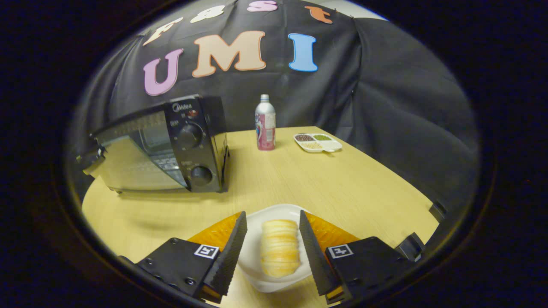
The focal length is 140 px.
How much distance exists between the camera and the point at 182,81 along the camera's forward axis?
0.478 metres

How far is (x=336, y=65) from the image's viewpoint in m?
0.553

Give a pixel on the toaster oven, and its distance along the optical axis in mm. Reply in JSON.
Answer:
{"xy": [163, 145], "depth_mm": 345}

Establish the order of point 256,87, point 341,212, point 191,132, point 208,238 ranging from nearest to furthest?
point 208,238 → point 191,132 → point 341,212 → point 256,87

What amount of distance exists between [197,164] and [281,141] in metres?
0.393

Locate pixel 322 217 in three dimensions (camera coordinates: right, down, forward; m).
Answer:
(0.079, 0.115, 0.213)

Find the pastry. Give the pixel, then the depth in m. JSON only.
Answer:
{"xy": [280, 253], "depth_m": 0.127}

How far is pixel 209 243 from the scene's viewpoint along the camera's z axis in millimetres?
75

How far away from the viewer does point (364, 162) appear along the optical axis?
392 mm

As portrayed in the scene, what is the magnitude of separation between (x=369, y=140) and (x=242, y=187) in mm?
780

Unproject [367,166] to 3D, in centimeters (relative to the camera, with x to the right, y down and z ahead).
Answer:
(28.3, 2.5, 37.2)

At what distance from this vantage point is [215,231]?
9.4cm

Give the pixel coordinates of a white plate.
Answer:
(256, 273)

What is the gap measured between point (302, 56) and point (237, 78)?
14.23 inches

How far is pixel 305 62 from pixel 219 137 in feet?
2.169

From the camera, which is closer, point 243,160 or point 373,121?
point 243,160

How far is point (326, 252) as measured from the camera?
0.063 metres

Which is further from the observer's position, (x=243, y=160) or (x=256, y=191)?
(x=243, y=160)

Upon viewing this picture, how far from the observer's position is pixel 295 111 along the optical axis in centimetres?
71.3

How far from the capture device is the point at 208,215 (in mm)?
208
